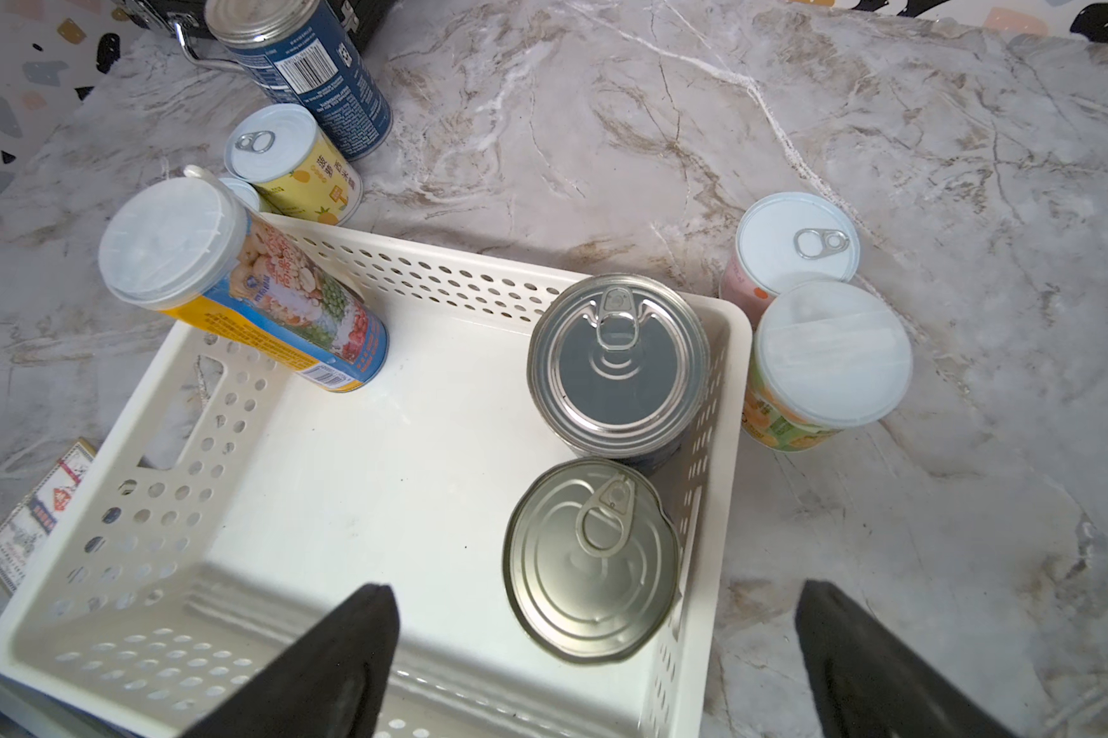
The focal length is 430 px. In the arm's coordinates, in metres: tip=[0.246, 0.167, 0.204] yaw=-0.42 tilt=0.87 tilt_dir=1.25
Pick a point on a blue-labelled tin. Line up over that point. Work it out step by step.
Blue-labelled tin: pixel (276, 25)
Where the gripper would land: (624, 583)
Gap right in the picture ~ -0.244 m
Gap up in the picture ~ 0.331 m
Picture right, in the arm's axes = (cos(yaw), sin(yaw)) = (cos(-0.42), sin(-0.42)) = (0.913, -0.408)
Picture up, in the arm's axes = (-sin(yaw), cos(yaw)) = (0.408, 0.913)
Move = gap right * picture right + gap up * picture up = -0.244 * (0.913, -0.408) + 0.331 * (0.408, 0.913) = (-0.088, 0.402) m
New position = tip + move = (0.246, 0.167) + (-0.088, 0.402) = (0.158, 0.569) m
Length of the move = sqrt((-0.088)**2 + 0.402**2) = 0.412 m
Lined up before moving (within 0.02 m)? 0.412 >= 0.02, so no
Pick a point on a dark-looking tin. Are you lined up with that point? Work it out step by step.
Dark-looking tin: pixel (589, 547)
Where the gripper would land: (624, 583)
Gap right in the picture ~ -0.014 m
Gap up in the picture ~ 0.012 m
Picture right, in the arm's axes = (cos(yaw), sin(yaw)) = (cos(-0.42), sin(-0.42)) = (0.913, -0.408)
Picture up, in the arm's axes = (-sin(yaw), cos(yaw)) = (0.408, 0.913)
Move = gap right * picture right + gap up * picture up = -0.014 * (0.913, -0.408) + 0.012 * (0.408, 0.913) = (-0.008, 0.017) m
New position = tip + move = (0.246, 0.167) + (-0.008, 0.017) = (0.238, 0.184) m
Length of the move = sqrt((-0.008)**2 + 0.017**2) = 0.019 m
Lined up (within 0.02 m)? 0.019 < 0.02, so yes
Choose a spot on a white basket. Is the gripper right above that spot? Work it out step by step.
White basket: pixel (318, 494)
Where the gripper would land: (624, 583)
Gap right in the picture ~ -0.221 m
Gap up in the picture ~ 0.044 m
Picture right, in the arm's axes = (cos(yaw), sin(yaw)) = (cos(-0.42), sin(-0.42)) = (0.913, -0.408)
Picture up, in the arm's axes = (-sin(yaw), cos(yaw)) = (0.408, 0.913)
Move = gap right * picture right + gap up * picture up = -0.221 * (0.913, -0.408) + 0.044 * (0.408, 0.913) = (-0.184, 0.130) m
New position = tip + move = (0.246, 0.167) + (-0.184, 0.130) = (0.062, 0.297) m
Length of the move = sqrt((-0.184)**2 + 0.130**2) = 0.225 m
Lined up (within 0.02 m)? 0.225 >= 0.02, so no
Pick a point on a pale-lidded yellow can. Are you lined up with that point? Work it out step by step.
Pale-lidded yellow can: pixel (280, 152)
Where the gripper would land: (624, 583)
Gap right in the picture ~ -0.266 m
Gap up in the picture ~ 0.275 m
Picture right, in the arm's axes = (cos(yaw), sin(yaw)) = (cos(-0.42), sin(-0.42)) = (0.913, -0.408)
Picture up, in the arm's axes = (-sin(yaw), cos(yaw)) = (0.408, 0.913)
Move = gap right * picture right + gap up * picture up = -0.266 * (0.913, -0.408) + 0.275 * (0.408, 0.913) = (-0.131, 0.360) m
New position = tip + move = (0.246, 0.167) + (-0.131, 0.360) = (0.115, 0.527) m
Length of the move = sqrt((-0.131)**2 + 0.360**2) = 0.383 m
Lined up (within 0.02 m)? 0.383 >= 0.02, so no
